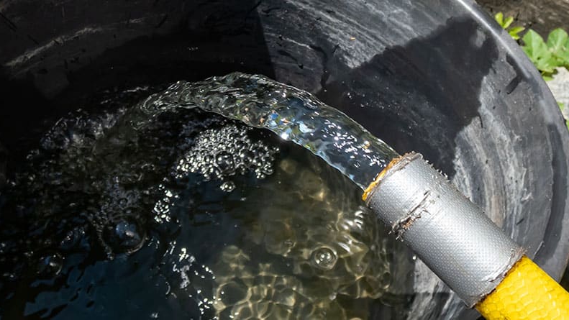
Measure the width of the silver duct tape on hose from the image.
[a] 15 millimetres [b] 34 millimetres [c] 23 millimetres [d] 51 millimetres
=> b
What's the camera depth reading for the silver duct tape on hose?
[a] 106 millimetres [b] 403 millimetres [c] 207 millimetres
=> b
